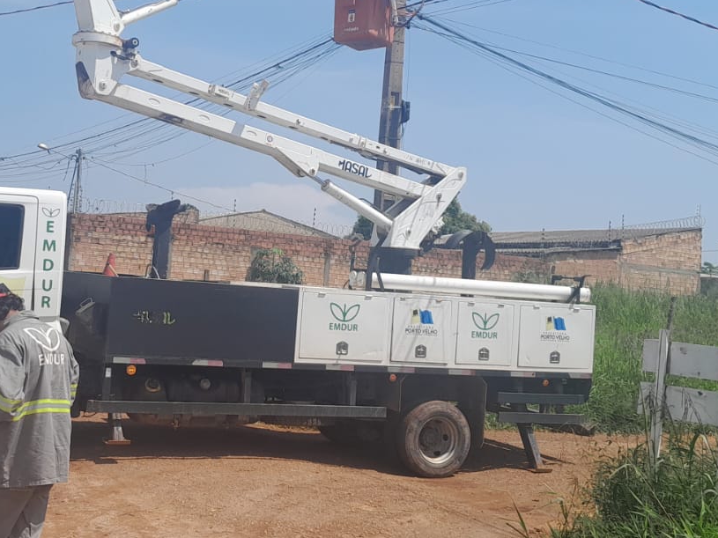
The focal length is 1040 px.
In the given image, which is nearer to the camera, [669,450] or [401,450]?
[669,450]

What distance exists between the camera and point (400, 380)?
1052 cm

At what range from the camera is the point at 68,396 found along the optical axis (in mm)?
5030

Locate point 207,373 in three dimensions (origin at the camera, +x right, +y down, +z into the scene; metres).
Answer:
(-1.46, 1.01, 9.97)

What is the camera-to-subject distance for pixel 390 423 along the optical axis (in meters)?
10.7

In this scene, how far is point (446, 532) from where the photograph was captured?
8108mm

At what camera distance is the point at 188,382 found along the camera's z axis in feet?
32.5

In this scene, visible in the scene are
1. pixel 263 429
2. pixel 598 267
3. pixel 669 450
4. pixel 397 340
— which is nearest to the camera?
pixel 669 450

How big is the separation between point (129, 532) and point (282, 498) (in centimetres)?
182

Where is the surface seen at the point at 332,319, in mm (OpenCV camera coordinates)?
(-260, 483, 10065)

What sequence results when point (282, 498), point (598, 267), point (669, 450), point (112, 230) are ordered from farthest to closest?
1. point (598, 267)
2. point (112, 230)
3. point (282, 498)
4. point (669, 450)

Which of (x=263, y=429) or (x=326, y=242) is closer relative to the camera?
(x=263, y=429)

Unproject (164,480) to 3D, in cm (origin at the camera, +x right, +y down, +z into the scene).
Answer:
(-171, 185, 907)

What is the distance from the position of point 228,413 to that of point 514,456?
4.03 metres

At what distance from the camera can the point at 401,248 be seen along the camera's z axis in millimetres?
12773

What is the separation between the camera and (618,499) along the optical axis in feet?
21.7

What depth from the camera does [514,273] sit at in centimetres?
2789

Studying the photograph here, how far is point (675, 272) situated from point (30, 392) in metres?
27.0

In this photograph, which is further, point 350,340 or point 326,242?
point 326,242

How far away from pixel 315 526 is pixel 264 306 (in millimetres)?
2574

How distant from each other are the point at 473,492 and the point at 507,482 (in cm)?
75

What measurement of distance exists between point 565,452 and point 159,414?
5.80m

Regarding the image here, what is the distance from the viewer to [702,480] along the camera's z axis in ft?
20.8
